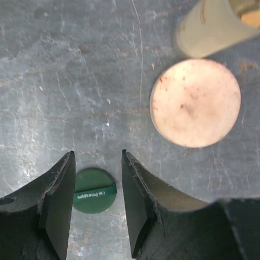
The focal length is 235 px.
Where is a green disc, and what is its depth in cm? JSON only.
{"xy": [94, 190], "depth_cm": 25.0}
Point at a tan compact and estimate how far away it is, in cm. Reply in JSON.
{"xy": [195, 103], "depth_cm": 23.1}
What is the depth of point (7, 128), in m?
0.26
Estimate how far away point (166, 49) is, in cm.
23.7
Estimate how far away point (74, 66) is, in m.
0.24
